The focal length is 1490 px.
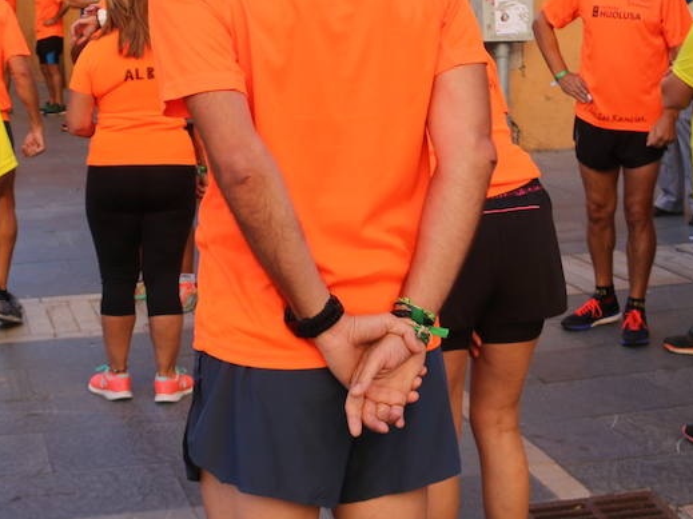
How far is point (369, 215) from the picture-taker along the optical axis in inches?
91.2

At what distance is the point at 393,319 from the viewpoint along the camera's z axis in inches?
89.7

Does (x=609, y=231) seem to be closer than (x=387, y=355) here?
No

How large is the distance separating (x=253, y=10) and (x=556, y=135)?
11044 millimetres

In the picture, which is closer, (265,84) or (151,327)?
(265,84)

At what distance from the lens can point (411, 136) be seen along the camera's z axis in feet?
7.69

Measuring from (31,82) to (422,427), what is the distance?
4807 mm

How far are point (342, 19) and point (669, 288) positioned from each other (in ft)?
19.1

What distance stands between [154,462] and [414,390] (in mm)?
2937

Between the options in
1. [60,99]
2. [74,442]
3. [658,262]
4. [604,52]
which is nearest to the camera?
[74,442]

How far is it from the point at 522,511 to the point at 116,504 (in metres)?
1.49

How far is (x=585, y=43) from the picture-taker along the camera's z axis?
6.81 m

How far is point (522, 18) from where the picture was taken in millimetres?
12665

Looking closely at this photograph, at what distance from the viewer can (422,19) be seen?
232 cm

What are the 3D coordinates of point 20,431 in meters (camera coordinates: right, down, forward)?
(-1.19, 0.63, 5.43)

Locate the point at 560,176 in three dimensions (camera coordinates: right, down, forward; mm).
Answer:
(1650, -647, 11753)

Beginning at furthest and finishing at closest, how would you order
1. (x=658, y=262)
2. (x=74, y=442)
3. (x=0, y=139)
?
(x=658, y=262)
(x=74, y=442)
(x=0, y=139)

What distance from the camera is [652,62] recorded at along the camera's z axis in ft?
21.8

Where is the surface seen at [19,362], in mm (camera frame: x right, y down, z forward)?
(-1423, 448, 6434)

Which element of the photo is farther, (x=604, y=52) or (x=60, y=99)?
(x=60, y=99)

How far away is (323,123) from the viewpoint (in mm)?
2268

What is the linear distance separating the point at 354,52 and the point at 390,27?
0.07m

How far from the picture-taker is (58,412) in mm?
5661
